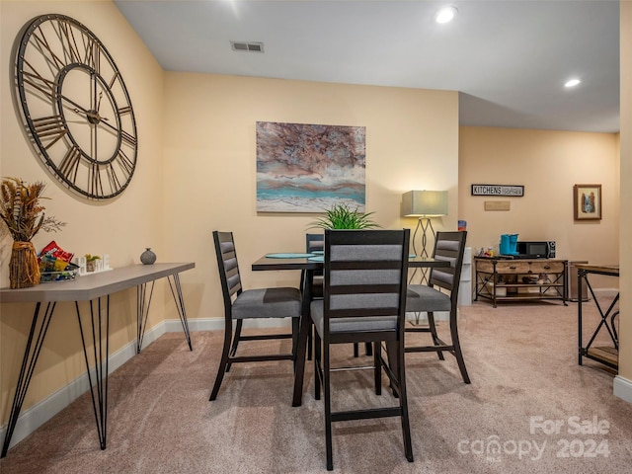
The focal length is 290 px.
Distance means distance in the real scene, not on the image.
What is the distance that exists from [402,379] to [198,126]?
9.93 ft

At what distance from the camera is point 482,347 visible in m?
2.57

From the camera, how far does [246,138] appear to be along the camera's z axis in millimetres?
3117

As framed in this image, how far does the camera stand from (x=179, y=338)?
9.33ft

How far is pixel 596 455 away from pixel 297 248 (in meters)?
2.56

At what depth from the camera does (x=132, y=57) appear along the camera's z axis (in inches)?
97.1

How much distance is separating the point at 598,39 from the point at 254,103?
3.25 metres

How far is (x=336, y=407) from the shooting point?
65.1 inches

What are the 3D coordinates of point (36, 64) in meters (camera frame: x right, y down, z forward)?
(-1.47, -0.91, 1.50)

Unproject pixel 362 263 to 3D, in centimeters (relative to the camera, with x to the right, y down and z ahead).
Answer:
(21, 12, 129)

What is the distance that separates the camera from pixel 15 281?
4.19ft

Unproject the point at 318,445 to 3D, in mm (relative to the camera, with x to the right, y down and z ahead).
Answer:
(12, 990, 1354)

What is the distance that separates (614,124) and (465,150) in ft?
7.44

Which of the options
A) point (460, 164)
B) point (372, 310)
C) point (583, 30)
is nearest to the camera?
point (372, 310)

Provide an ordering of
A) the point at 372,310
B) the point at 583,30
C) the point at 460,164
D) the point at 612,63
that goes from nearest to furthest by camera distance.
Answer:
the point at 372,310 < the point at 583,30 < the point at 612,63 < the point at 460,164

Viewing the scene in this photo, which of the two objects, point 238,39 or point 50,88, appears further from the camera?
point 238,39

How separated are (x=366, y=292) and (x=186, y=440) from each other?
114cm

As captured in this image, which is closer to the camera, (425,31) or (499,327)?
(425,31)

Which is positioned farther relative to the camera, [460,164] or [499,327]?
[460,164]

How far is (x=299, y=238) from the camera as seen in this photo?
320 cm

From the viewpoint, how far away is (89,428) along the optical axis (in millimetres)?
1498

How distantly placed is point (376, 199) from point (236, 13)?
2.17 meters

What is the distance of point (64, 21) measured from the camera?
1.70 metres
